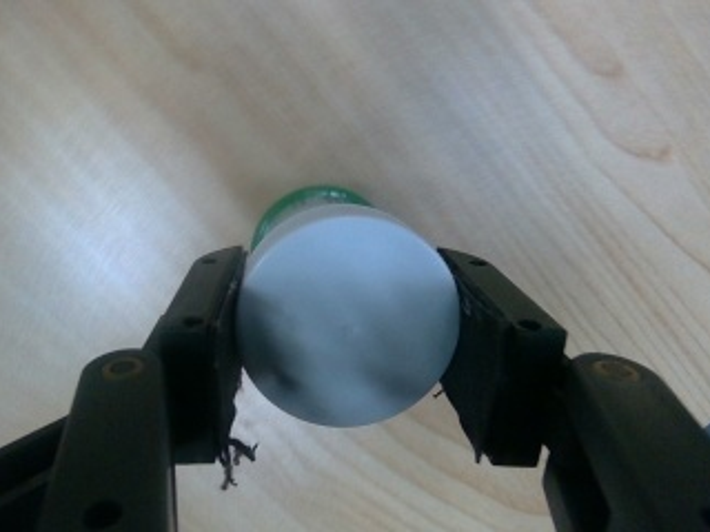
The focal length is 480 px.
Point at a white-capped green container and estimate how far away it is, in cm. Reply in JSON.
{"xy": [347, 295], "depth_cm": 8.2}
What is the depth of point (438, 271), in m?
0.08
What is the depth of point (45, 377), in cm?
15.6
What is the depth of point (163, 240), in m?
0.15
